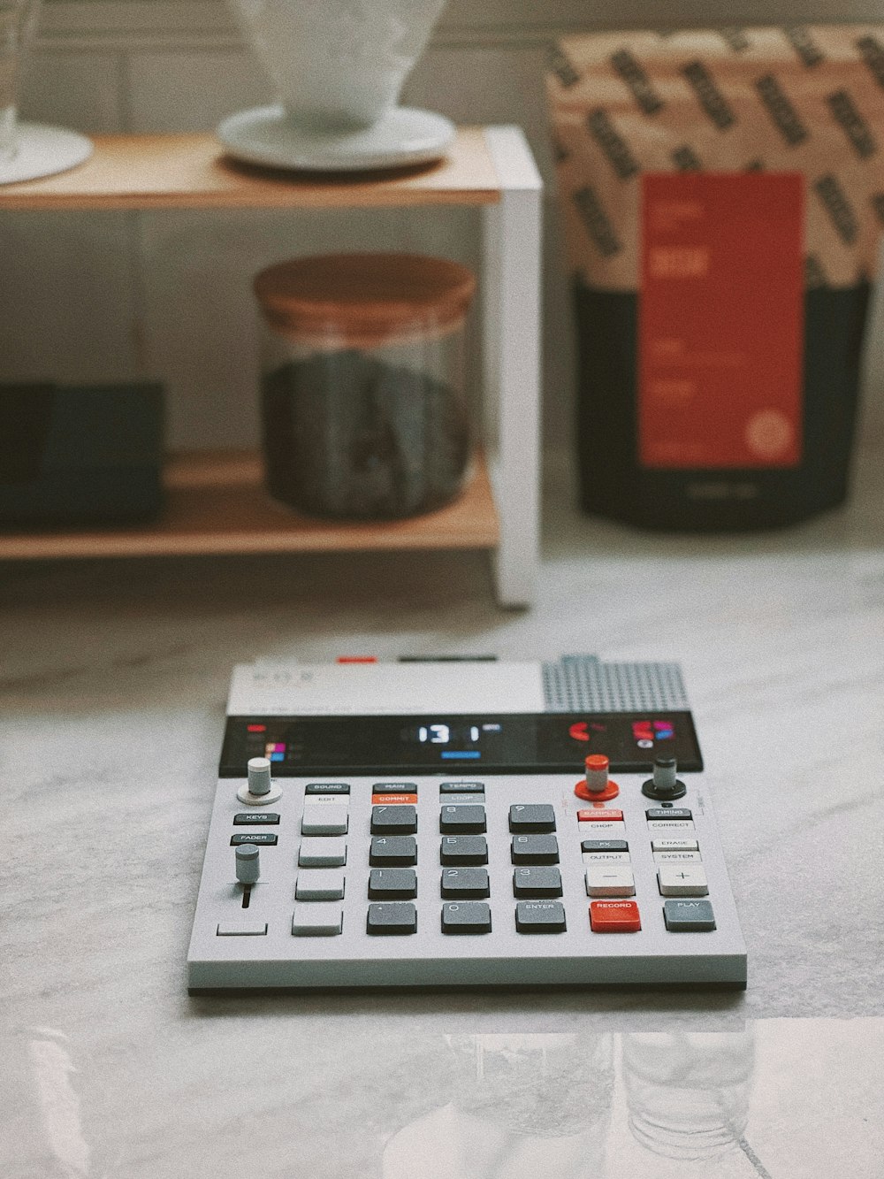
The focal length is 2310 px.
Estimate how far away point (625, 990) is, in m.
0.805
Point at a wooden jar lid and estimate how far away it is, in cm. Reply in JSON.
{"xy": [366, 298], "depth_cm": 102.8}
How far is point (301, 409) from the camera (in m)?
1.048
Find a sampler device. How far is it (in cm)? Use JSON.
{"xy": [461, 830], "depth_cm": 85.7}
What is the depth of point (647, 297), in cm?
107.5
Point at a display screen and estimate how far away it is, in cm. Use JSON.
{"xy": [458, 744], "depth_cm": 91.2}
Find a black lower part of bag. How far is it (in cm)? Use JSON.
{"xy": [713, 485], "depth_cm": 110.6}
